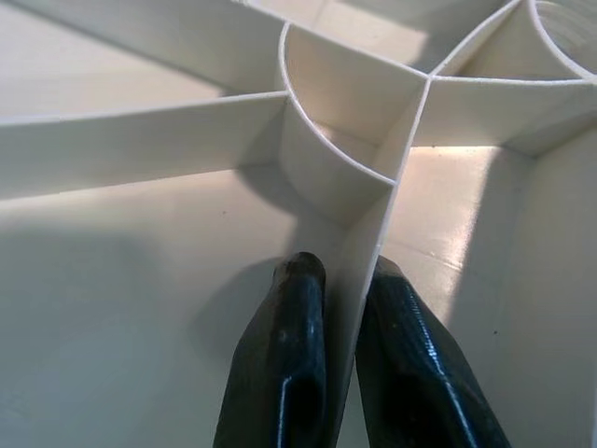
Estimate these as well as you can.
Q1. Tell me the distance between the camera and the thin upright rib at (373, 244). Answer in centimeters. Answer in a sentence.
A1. The distance between the lens and the thin upright rib at (373, 244) is 8.0 centimetres.

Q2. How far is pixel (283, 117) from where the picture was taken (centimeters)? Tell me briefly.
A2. Pixel (283, 117) sits 9.9 centimetres from the camera.

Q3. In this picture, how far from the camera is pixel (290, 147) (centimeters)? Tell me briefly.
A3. The range from the camera to pixel (290, 147) is 10.5 centimetres.

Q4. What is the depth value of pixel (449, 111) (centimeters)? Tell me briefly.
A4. The range from the camera to pixel (449, 111) is 10.7 centimetres.

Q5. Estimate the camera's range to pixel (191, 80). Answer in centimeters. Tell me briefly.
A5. Pixel (191, 80) sits 12.8 centimetres from the camera.

